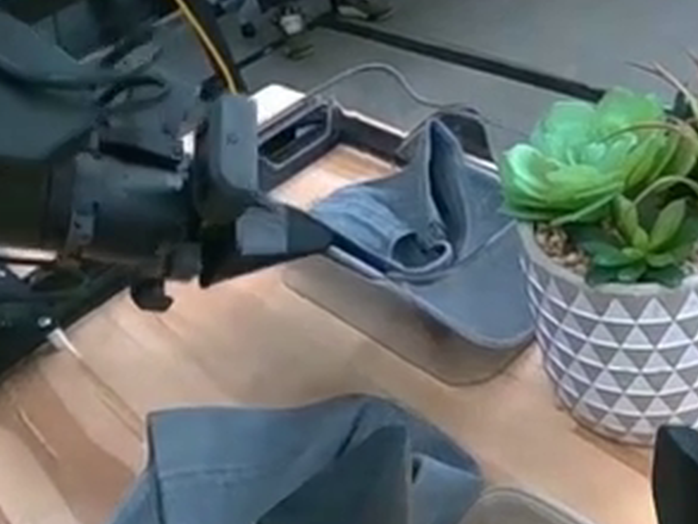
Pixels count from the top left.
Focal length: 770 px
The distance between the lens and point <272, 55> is 10.3 ft.
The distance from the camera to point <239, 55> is 10.3 ft.
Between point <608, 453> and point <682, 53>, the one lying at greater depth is point <682, 53>.
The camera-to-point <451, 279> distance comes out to 1.7 ft.
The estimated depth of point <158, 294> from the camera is 1.6 ft.
